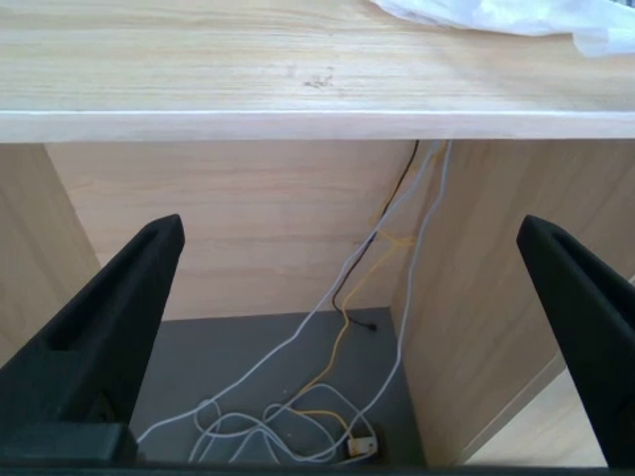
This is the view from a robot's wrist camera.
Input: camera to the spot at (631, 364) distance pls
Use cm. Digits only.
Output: 8.4
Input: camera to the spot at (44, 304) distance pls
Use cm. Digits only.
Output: 75.8
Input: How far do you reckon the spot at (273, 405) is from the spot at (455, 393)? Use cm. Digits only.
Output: 45.3
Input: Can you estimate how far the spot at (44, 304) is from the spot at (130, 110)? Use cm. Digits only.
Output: 67.8
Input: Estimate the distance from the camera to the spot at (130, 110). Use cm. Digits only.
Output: 22.4
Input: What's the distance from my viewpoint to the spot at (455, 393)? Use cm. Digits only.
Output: 85.2
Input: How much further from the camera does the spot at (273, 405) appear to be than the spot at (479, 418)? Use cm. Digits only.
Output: 31.3
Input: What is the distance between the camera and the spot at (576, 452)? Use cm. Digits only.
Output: 82.9
